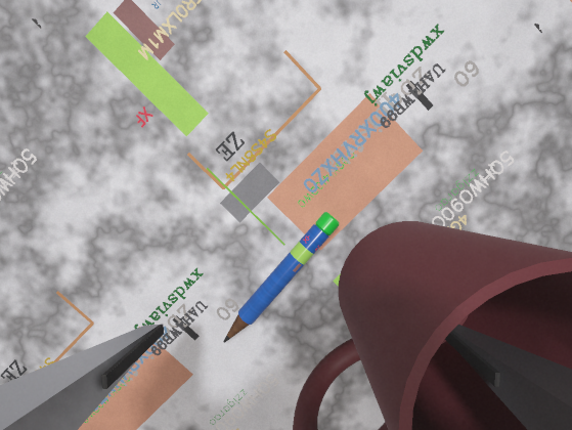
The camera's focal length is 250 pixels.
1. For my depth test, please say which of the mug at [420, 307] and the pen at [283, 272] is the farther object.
pen
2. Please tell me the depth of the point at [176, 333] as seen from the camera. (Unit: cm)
14.2
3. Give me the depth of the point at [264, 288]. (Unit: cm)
12.8
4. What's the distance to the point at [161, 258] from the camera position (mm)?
139
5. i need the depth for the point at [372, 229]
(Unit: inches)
5.2
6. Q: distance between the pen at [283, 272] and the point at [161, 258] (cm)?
6.8
